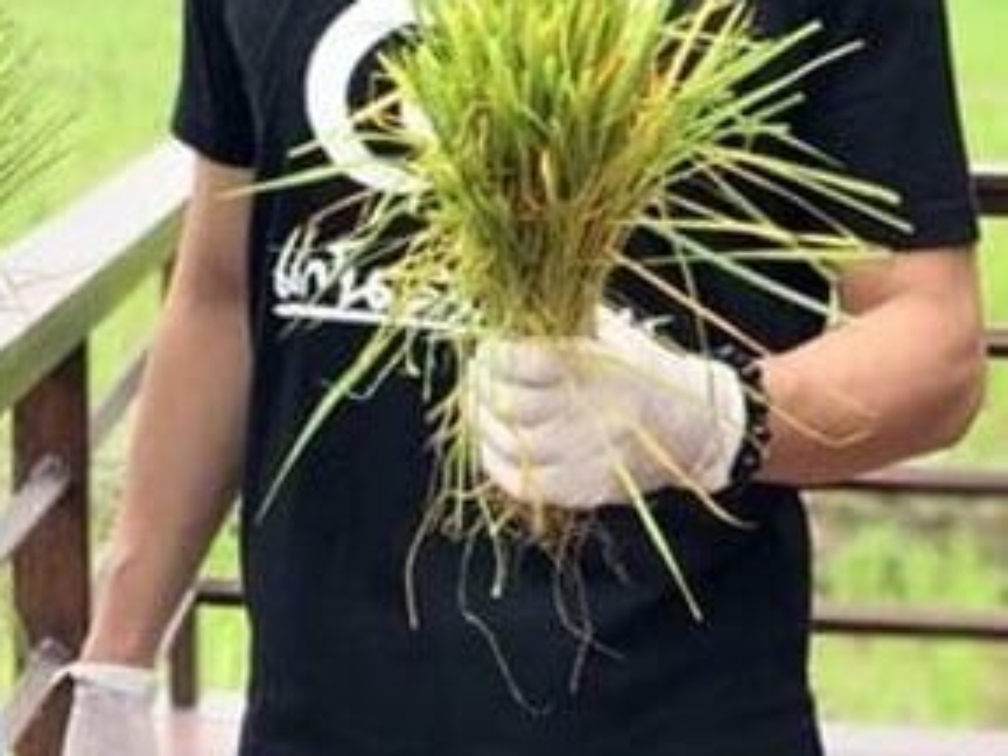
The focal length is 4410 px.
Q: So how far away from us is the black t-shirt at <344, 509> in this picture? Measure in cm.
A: 276.1 centimetres
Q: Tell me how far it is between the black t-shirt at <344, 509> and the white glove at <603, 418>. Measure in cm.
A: 35.7 centimetres
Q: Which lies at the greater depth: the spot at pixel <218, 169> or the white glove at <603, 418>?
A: The spot at pixel <218, 169>
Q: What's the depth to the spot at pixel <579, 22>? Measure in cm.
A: 238.6 centimetres
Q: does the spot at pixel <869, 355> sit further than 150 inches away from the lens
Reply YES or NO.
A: NO
